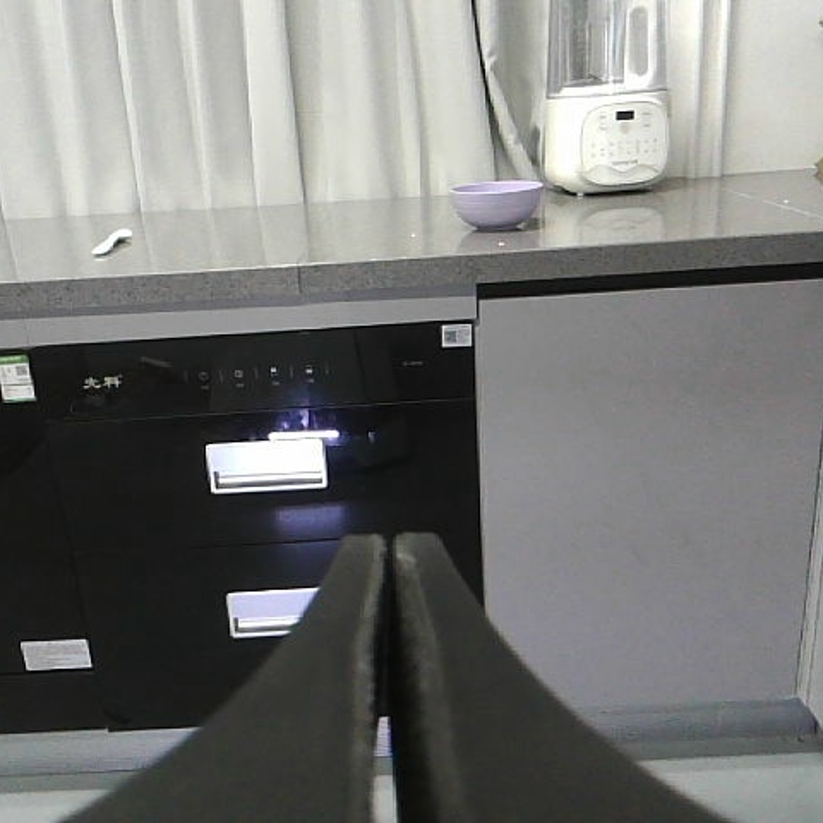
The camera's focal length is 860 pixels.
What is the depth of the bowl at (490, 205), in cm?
119.8
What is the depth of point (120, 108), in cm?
166.5
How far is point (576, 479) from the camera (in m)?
1.197
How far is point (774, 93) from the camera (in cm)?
162.3
